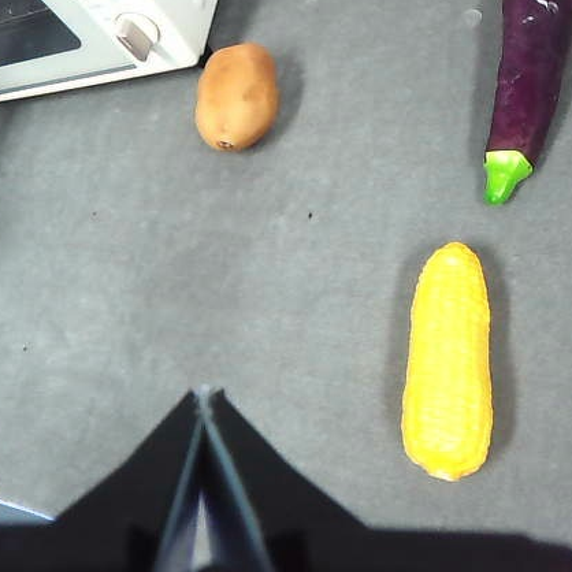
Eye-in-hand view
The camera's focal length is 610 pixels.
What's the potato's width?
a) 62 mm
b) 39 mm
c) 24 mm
a) 62 mm
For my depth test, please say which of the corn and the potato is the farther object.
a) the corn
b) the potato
b) the potato
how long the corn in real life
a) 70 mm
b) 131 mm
b) 131 mm
